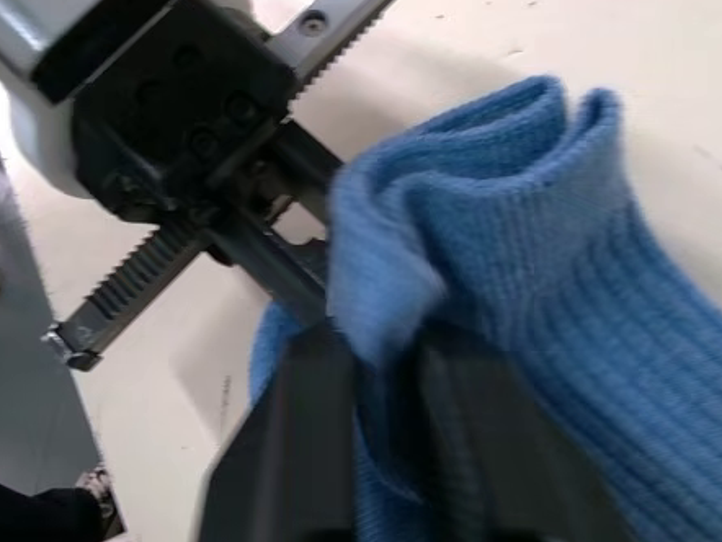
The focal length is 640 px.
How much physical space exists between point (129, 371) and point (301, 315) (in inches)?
3.50

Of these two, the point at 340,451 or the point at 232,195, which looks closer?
the point at 340,451

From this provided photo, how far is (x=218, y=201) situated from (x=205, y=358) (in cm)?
6.1

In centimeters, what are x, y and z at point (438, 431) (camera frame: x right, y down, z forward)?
(0.8, 1.7, 6.8)

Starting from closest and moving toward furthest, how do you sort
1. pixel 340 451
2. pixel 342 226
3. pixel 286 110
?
pixel 340 451, pixel 342 226, pixel 286 110

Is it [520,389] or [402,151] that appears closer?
[520,389]

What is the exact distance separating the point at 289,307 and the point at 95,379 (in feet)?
0.334

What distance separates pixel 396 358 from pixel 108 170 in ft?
0.263

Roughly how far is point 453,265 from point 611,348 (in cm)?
3.0

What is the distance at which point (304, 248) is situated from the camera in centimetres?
13.1

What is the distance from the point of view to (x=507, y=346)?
0.102m

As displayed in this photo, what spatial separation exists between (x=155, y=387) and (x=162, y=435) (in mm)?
15

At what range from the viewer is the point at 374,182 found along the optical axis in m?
0.093

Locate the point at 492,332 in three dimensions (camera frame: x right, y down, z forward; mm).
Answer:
(20, 9, 100)

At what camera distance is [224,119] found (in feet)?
0.392

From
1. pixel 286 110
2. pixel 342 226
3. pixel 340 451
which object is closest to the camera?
pixel 340 451

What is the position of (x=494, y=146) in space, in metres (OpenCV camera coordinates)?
(0.020, -0.019, 0.097)

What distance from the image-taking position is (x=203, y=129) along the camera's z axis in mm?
119

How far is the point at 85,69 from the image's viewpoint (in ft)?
0.348

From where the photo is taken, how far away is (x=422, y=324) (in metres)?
0.085

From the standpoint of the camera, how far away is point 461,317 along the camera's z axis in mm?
99

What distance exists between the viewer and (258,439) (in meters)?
0.068

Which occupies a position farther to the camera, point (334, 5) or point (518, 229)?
point (334, 5)
